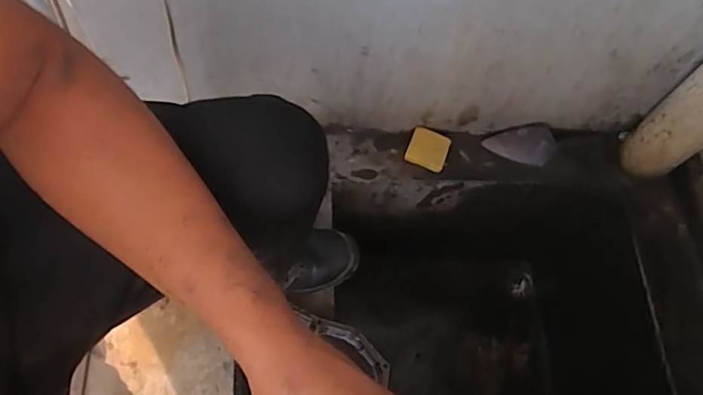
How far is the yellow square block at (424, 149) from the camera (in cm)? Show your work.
Edge pixels: (409, 142), (446, 157)
True span ≈ 7.9 cm
Apparent span = √((446 - 409)² + (157 - 142)²) = 40 px
Focal length ≈ 530 px
Distance from the camera = focal length × true span / apparent span = 530 × 7.9 / 40 = 104.7 cm
